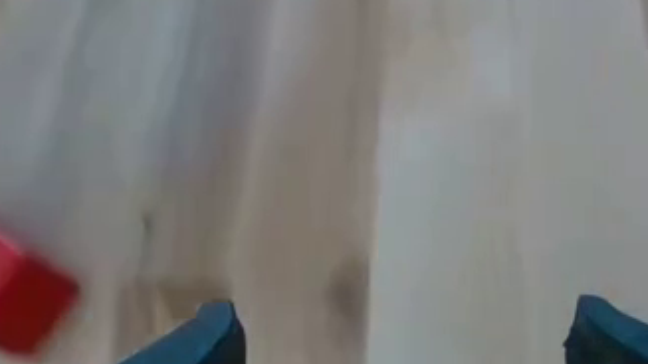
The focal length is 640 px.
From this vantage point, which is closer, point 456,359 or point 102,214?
point 456,359

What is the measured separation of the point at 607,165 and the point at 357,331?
9.1cm

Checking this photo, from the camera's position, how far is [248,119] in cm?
23.4

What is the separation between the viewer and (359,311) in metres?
0.188

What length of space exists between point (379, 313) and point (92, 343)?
93 mm

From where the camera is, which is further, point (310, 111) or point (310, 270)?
point (310, 111)

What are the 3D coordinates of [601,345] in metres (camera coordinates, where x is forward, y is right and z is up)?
(0.090, 0.040, -0.024)

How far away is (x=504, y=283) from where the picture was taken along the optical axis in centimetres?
18.2

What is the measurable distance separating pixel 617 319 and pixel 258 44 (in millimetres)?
187

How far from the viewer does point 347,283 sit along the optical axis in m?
0.194

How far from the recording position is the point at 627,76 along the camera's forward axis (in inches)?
8.08

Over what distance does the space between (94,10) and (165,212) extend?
0.113 meters

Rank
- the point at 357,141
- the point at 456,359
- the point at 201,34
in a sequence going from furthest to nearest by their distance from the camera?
the point at 201,34 → the point at 357,141 → the point at 456,359

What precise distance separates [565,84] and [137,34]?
0.554ft

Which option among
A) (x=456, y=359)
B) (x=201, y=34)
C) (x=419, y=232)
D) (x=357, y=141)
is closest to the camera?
(x=456, y=359)

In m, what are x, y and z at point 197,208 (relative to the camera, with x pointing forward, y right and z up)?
(0.220, -0.043, -0.009)

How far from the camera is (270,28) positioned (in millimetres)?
253

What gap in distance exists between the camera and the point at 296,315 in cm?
19.2

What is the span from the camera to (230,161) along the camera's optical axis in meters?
0.227

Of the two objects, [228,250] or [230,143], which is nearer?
[228,250]

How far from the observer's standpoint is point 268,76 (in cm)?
24.2

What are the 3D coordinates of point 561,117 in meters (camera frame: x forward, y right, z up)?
(0.204, 0.076, 0.020)

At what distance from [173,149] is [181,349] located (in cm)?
16.0
